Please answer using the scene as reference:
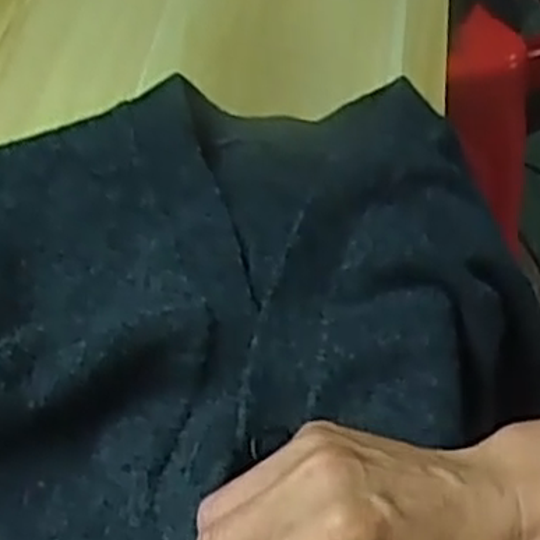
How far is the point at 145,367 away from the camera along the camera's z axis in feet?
1.460

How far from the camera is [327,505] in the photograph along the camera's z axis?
1.088 ft

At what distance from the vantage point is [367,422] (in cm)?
44.8

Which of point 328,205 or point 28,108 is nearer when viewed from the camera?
point 328,205

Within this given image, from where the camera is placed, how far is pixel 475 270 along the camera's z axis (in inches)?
20.27

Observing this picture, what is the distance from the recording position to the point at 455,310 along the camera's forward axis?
0.496 meters

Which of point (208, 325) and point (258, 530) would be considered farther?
point (208, 325)

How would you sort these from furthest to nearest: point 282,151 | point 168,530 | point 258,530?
point 282,151
point 168,530
point 258,530

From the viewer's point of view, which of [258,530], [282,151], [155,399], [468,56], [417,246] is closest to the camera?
[258,530]

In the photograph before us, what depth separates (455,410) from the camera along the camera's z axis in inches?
17.90

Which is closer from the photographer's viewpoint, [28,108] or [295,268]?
[295,268]

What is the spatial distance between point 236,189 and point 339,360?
14.2 centimetres

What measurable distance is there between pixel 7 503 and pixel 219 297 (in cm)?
14.0

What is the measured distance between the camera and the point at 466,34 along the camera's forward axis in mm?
982

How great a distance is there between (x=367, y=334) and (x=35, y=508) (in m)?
0.174

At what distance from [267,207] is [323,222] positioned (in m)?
0.051

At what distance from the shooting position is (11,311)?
487 millimetres

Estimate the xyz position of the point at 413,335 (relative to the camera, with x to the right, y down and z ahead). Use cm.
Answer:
(7.2, 3.3, 47.4)

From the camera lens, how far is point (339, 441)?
365 millimetres

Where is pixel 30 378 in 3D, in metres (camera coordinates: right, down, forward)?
(-0.105, 0.048, 0.422)

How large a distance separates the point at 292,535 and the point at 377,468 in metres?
0.043

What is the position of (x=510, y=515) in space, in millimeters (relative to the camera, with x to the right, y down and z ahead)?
(93, 95, 361)

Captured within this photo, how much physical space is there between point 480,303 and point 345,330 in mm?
88
